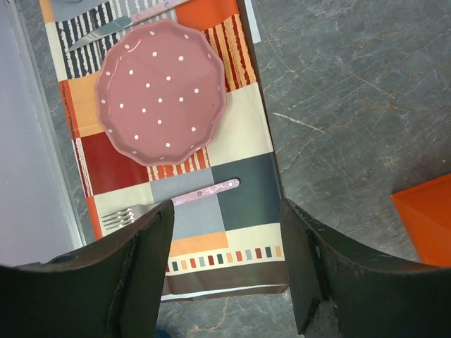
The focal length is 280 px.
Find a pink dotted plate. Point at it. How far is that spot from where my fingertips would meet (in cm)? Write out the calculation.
Where the fingertips would meet: at (226, 204), depth ≈ 14.9 cm
Pink dotted plate: at (160, 87), depth ≈ 38.7 cm
Ahead = object depth - fingertip depth = 38.7 - 14.9 = 23.8 cm
Right of the fingertips ≈ -9.5 cm
Down from the fingertips ≈ -13.4 cm
Distance = √(ahead² + right² + down²) = √(23.8² + (-9.5)² + (-13.4)²) = 28.9 cm
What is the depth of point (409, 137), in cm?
32.6
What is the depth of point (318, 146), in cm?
35.1
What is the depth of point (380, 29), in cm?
32.6
